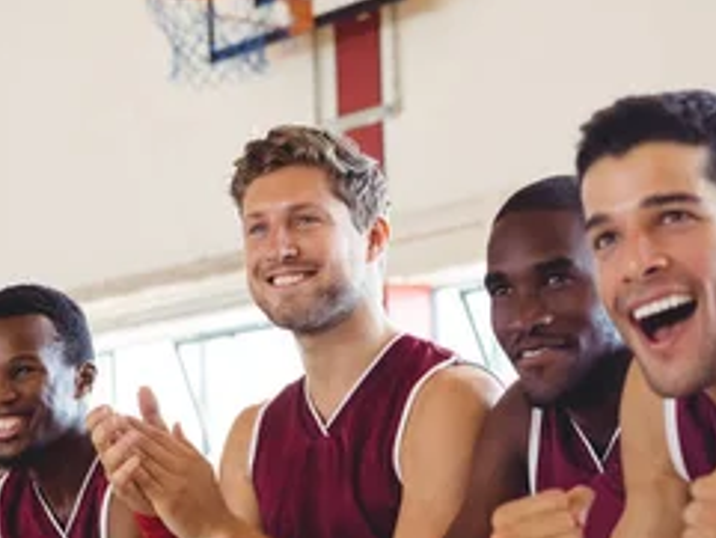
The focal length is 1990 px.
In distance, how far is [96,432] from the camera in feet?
8.61

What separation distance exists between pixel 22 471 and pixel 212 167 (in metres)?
4.56

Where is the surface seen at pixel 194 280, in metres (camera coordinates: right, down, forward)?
(-0.62, 0.05, 7.57)

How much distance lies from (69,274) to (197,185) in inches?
35.8

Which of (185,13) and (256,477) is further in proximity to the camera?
(185,13)

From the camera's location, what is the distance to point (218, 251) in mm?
7628

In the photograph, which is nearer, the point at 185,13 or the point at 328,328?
the point at 328,328

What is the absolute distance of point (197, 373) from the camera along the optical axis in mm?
8725

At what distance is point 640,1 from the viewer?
6266mm

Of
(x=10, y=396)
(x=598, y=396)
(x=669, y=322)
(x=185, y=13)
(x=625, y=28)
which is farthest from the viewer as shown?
(x=185, y=13)

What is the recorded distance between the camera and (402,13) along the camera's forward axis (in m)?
7.08

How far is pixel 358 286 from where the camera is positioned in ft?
9.60

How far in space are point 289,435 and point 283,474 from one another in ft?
0.20

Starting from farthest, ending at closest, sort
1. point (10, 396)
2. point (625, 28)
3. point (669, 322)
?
point (625, 28), point (10, 396), point (669, 322)

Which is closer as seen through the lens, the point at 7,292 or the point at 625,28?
the point at 7,292

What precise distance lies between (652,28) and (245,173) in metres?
3.44

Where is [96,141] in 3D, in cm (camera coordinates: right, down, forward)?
(-108, -53, 830)

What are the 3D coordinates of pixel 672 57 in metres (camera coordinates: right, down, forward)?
(0.96, -0.64, 6.14)

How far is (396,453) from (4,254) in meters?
6.20

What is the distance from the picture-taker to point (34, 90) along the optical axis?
28.5ft

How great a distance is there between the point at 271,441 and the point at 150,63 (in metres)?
5.26

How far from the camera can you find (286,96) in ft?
24.3

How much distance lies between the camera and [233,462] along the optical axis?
3033 mm
